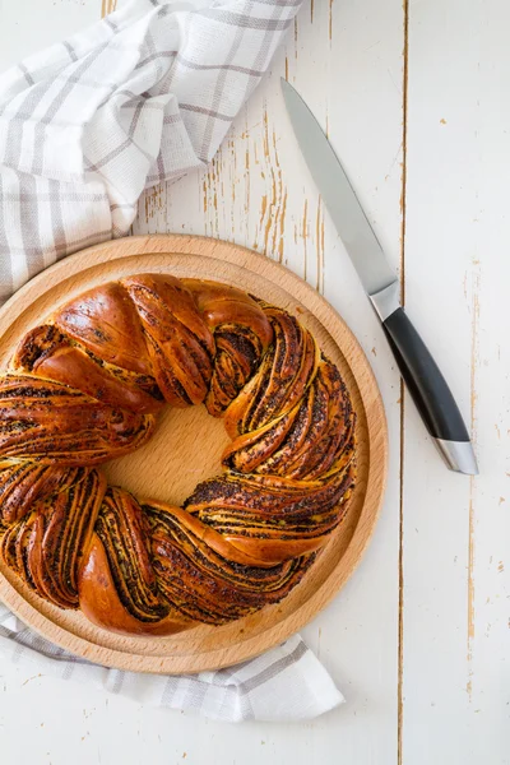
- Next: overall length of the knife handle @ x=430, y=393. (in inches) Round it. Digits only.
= 5
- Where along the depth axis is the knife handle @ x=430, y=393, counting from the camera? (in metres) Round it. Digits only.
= 0.78
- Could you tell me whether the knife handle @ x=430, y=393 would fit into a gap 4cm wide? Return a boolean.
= true
